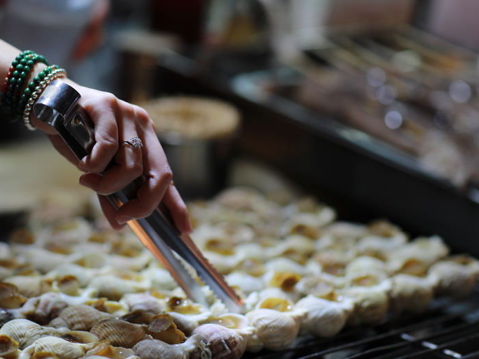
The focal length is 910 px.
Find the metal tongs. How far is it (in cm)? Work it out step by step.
Pixel: (147, 228)
Endpoints: (44, 90), (237, 313)
Apparent size = √((237 − 44)² + (313 − 90)²) = 295 px
Real size ≈ 25.0 cm
Depth = focal length × real size ÷ apparent size = 910 × 25.0 ÷ 295 = 77.1 cm
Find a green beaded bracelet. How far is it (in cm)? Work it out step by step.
Pixel: (18, 83)
Endpoints: (7, 114), (29, 50)
Apparent size = √((29 − 7)² + (114 − 50)²) = 68 px
Real size ≈ 5.5 cm
Depth = focal length × real size ÷ apparent size = 910 × 5.5 ÷ 68 = 73.6 cm
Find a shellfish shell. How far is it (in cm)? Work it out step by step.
Pixel: (61, 348)
Endpoints: (24, 350), (98, 344)
Apparent size = √((98 − 24)² + (350 − 344)²) = 74 px
Real size ≈ 5.9 cm
Depth = focal length × real size ÷ apparent size = 910 × 5.9 ÷ 74 = 72.6 cm
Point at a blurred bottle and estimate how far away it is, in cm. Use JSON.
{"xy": [49, 3], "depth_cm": 100.3}
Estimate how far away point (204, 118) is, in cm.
121.3
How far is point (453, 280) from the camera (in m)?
0.895
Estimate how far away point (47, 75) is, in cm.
73.2
